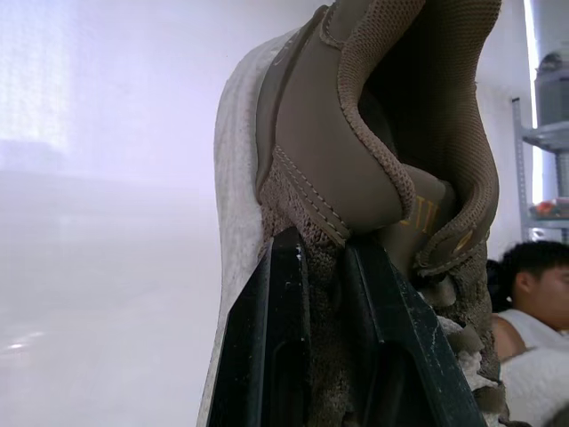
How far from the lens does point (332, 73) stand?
84 mm

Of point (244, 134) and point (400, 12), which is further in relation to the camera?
point (244, 134)

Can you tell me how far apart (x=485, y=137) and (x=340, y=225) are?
0.065 m

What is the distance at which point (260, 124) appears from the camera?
10.9 centimetres

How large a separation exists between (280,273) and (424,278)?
5.0 cm

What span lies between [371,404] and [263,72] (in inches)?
3.93

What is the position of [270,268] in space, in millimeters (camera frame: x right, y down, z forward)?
(-4, 12, 74)

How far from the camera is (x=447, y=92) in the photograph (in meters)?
0.111

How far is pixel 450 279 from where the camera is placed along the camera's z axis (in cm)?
10.3

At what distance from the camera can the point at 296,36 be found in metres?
0.095

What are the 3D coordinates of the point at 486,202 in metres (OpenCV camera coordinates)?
(0.056, -0.003, 0.098)

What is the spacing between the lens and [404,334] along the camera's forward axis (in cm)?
6.2

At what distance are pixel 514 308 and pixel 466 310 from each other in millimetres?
1120

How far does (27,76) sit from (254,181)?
69.6 centimetres

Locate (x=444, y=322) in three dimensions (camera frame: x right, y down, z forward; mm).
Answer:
(45, 31, 100)

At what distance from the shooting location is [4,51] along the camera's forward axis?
0.581m

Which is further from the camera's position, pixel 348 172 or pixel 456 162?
pixel 456 162

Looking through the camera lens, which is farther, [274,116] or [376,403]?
[274,116]

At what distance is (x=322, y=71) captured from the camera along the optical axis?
8.5 cm

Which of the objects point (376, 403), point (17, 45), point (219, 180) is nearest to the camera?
point (376, 403)

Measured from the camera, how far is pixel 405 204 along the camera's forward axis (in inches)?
3.06

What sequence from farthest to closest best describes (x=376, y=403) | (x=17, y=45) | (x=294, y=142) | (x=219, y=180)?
(x=17, y=45) → (x=219, y=180) → (x=294, y=142) → (x=376, y=403)

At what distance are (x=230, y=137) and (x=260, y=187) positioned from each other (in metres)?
0.025
